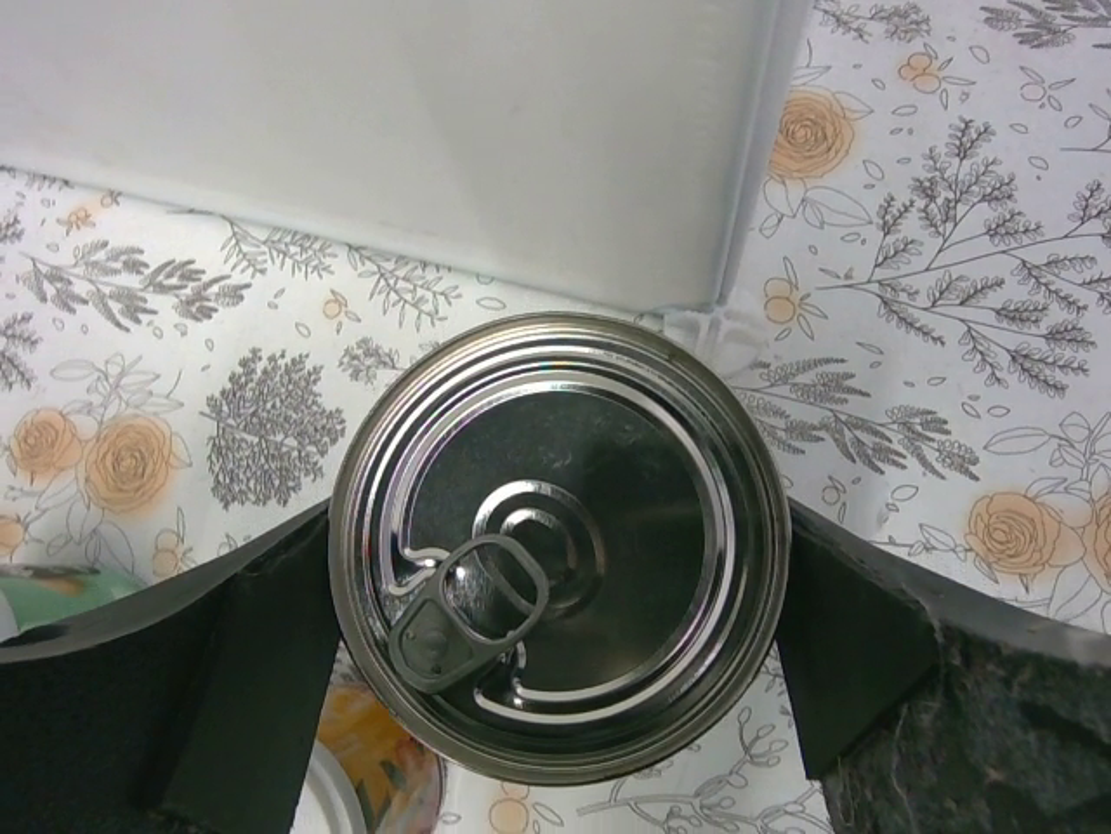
Operator: In a depth map where nearer surfaces are rendered brighter, which of the metal-topped can near x=561, y=525 or the green can near x=40, y=595 would appear brighter?
Options: the metal-topped can | the green can
Robot: the metal-topped can
Operator: Does moving the green can near x=40, y=595 leftward, as the camera sees it, eat into the gap between it and the metal-topped can near x=561, y=525?
Options: yes | no
Robot: no
Operator: If a detector's box slid from the green can near x=40, y=595 onto the metal-topped can near x=561, y=525 by mistake, did it slide right or left?
Options: left | right
Robot: right
